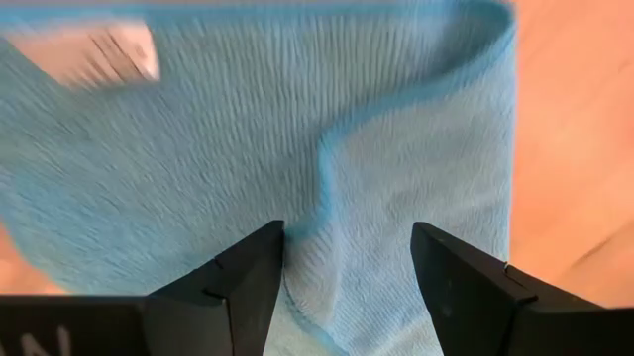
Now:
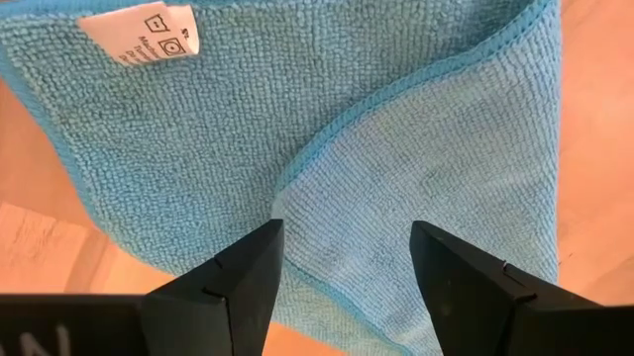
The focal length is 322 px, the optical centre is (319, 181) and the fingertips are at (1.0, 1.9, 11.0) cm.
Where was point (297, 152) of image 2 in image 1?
[262, 179]
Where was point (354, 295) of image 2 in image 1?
[322, 320]
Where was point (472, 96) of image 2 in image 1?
[438, 124]
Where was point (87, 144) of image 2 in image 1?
[20, 172]
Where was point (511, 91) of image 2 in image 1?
[475, 120]
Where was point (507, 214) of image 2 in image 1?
[467, 234]
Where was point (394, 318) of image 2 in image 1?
[361, 340]
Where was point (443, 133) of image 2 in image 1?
[410, 158]
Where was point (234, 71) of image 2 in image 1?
[196, 95]
